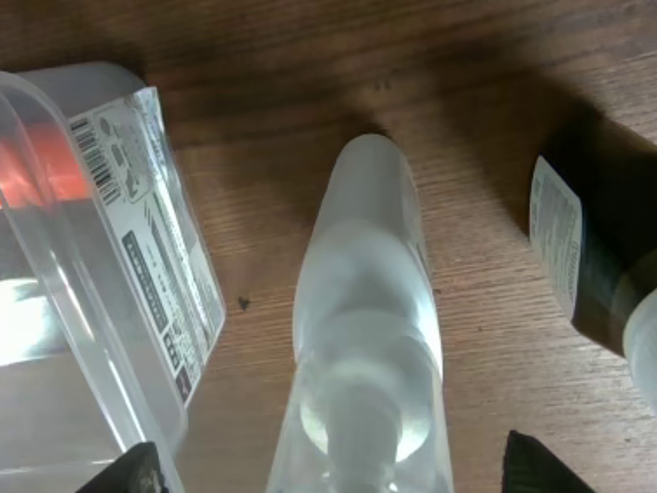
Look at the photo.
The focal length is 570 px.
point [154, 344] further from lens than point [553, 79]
Nope
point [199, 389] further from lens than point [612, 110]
Yep
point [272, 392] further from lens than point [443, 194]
Yep
